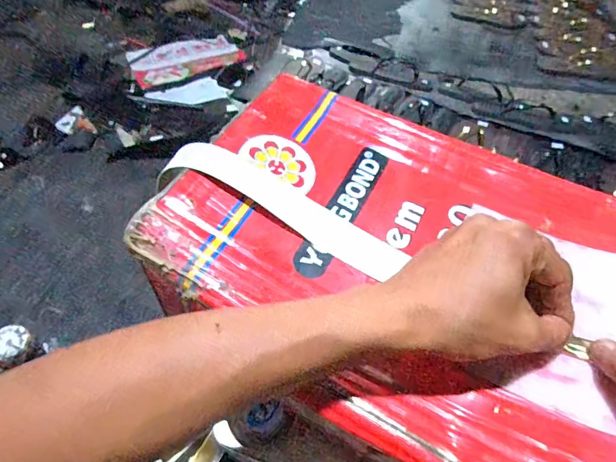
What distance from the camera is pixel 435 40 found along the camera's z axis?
144.5 centimetres

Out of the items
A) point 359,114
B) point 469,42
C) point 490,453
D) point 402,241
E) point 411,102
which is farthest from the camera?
point 469,42

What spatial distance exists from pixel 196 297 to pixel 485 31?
156.4 cm

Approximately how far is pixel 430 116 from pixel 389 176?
31.96 inches

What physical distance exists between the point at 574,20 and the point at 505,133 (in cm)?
71.3

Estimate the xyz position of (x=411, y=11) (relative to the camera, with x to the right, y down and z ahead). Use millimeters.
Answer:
(361, -774, 1509)

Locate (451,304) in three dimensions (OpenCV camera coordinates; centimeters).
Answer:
(7.9, 4.1, 23.8)

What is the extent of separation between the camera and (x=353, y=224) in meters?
0.344

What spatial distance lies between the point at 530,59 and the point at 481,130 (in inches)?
21.66

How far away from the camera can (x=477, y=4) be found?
1.556 meters

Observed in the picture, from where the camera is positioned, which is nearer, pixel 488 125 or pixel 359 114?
pixel 359 114

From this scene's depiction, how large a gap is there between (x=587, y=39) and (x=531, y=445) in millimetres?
1551

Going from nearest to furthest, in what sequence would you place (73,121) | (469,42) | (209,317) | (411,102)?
(209,317), (73,121), (411,102), (469,42)

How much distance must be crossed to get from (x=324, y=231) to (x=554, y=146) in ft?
3.100

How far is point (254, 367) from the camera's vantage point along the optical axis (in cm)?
21.6

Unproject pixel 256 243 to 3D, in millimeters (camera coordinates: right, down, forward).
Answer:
(-39, 9, 318)

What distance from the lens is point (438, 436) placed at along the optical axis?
262 mm

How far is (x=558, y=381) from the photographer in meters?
0.275

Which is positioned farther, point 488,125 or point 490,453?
point 488,125

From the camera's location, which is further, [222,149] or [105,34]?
[105,34]

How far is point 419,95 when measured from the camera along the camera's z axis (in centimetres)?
115.8

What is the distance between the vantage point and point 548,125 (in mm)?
1104

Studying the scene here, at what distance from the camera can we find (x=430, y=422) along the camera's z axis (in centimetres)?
26.7
